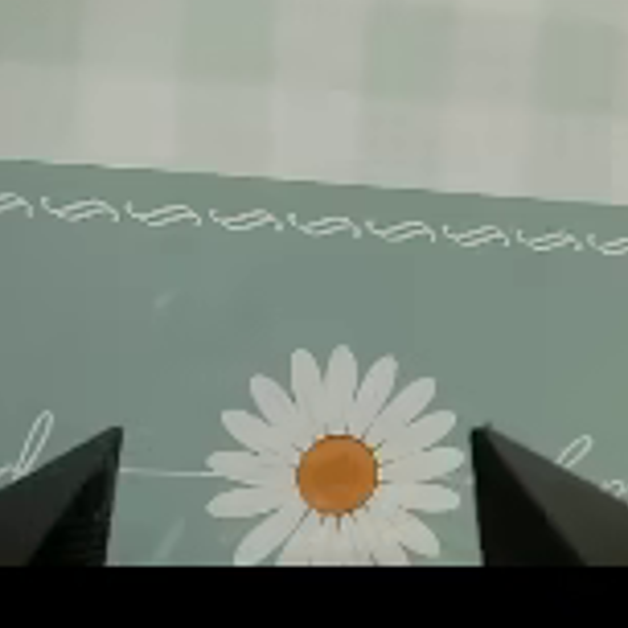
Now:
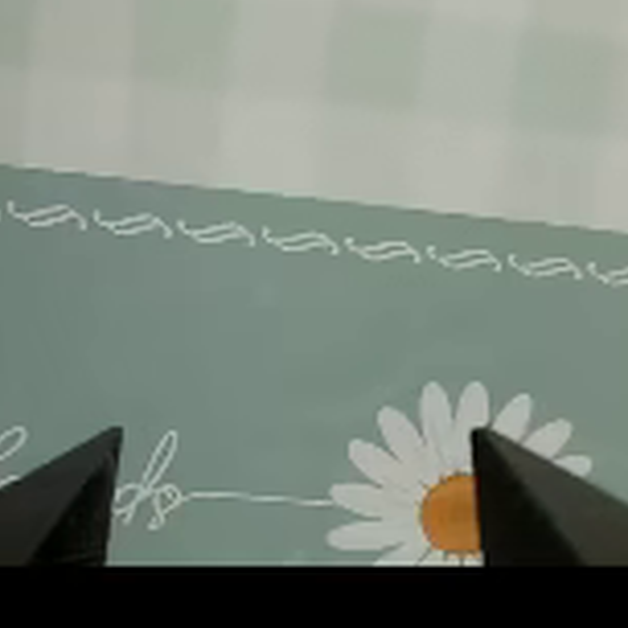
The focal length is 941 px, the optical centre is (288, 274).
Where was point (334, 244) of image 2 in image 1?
[197, 215]
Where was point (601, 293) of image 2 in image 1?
[455, 254]
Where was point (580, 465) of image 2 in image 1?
[446, 421]
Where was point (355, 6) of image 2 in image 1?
out of view
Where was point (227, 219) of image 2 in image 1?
[90, 195]
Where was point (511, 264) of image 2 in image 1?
[369, 230]
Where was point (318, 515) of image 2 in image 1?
[196, 485]
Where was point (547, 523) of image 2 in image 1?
on the gripper
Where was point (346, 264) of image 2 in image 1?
[209, 235]
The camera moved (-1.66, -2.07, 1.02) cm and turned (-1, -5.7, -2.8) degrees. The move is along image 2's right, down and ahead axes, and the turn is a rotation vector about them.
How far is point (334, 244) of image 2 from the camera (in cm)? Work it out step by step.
In image 1: (197, 215)
Lens distortion: small
With the camera's turn undone = (197, 215) rotated by (1, 5.7, 2.8) degrees = (294, 197)
Parallax in y = 197 - 244 = -47 px
Pixels from centre = 197 - 274 = -77 px
Depth = (focal length * move down - pixels from centre * move ahead) / parallax = (941 * (-2.07) - (-77) * 1.02) / (-47) = (-1947.87 - (-78.54)) / (-47) = -1869.33 / (-47) = 39.8 cm
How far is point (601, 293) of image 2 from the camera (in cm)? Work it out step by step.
In image 1: (455, 254)
Lens distortion: small
With the camera's turn undone = (455, 254) rotated by (1, 5.7, 2.8) degrees = (555, 248)
Parallax in x = 555 - 601 = -46 px
Pixels from centre = 555 - 288 = 267 px
Depth = (focal length * move right - pixels from centre * move ahead) / parallax = (941 * (-1.66) - 267 * 1.02) / (-46) = (-1562.06 - 272.34) / (-46) = -1834.4 / (-46) = 39.9 cm
